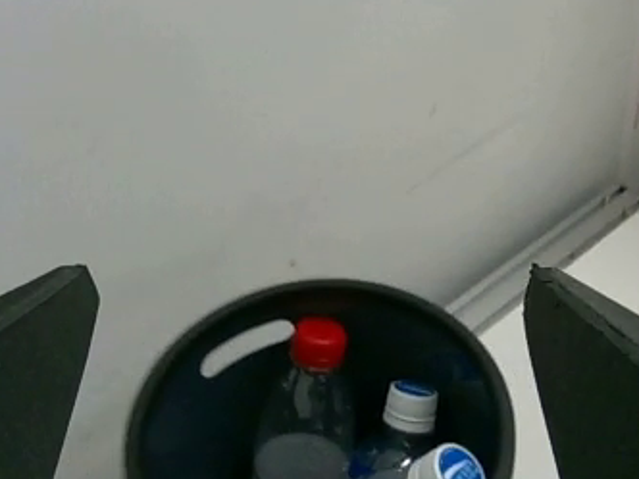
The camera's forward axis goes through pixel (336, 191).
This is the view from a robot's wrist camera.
1. Express the bottle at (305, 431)'s location in a fingertip-centered frame whose axes match the camera (x forward, y left, z up). Units: m.
(0.303, 0.012, -0.126)
